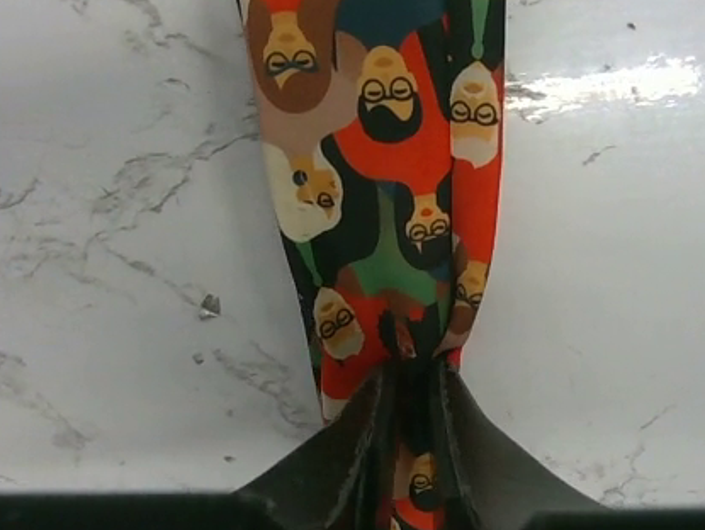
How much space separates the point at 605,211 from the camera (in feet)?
0.437

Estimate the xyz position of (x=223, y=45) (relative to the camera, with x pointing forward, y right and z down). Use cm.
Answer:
(12.5, -2.3, -4.0)

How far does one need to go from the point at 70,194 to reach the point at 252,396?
5.9 centimetres

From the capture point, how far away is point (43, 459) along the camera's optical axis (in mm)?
174

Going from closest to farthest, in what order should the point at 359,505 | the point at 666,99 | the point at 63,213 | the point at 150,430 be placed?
the point at 359,505 → the point at 666,99 → the point at 63,213 → the point at 150,430

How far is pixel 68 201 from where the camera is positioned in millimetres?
141

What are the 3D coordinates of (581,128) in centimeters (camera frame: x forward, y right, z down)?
(12.6, 4.4, -2.6)

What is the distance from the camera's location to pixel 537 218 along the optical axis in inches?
5.31

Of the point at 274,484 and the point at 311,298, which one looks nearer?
the point at 274,484

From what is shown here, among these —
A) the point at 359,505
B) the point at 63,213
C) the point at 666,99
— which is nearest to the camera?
the point at 359,505

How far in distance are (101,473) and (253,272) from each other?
0.074 meters

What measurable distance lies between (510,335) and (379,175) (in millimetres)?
50

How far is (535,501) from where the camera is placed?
7.2 centimetres

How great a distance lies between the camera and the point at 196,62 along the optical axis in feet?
0.415

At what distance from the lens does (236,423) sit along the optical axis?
0.540 feet

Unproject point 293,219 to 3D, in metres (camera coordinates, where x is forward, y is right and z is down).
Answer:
(0.132, -0.011, -0.009)

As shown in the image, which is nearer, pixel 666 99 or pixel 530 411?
pixel 666 99

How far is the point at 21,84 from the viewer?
0.430ft

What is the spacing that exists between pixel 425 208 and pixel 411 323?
0.026 m

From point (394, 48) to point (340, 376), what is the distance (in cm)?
7.0

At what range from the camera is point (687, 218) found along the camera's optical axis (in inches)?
5.21

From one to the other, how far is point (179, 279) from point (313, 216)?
1.43 inches

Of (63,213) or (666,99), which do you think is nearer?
(666,99)
